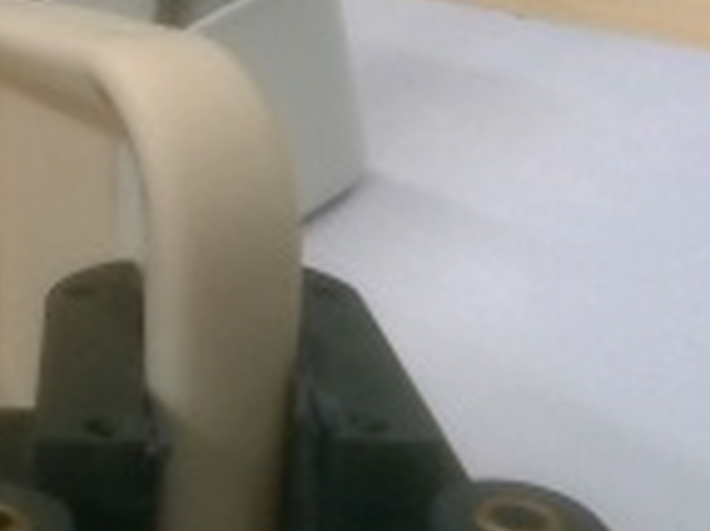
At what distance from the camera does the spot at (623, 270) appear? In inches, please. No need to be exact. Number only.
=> 14
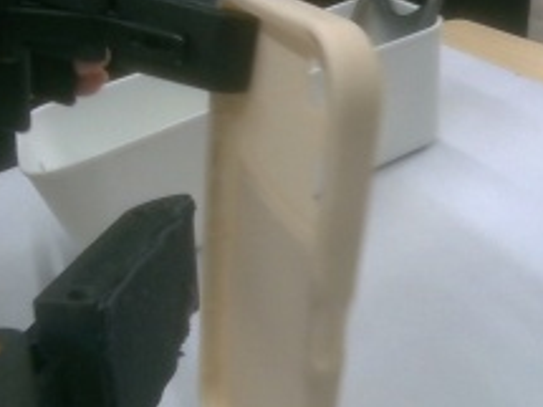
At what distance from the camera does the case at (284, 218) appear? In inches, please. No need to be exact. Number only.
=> 6
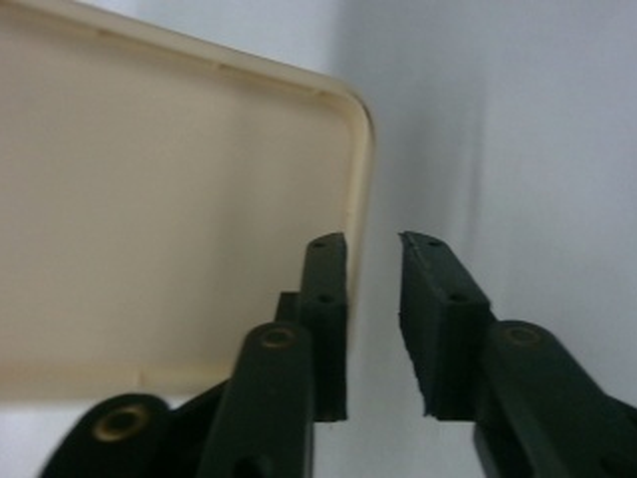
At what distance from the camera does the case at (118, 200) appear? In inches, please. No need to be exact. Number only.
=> 4
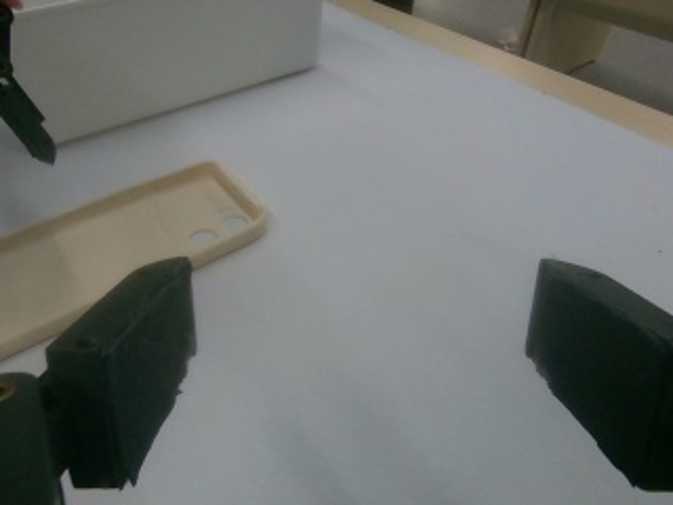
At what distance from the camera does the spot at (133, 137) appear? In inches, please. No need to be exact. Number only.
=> 14
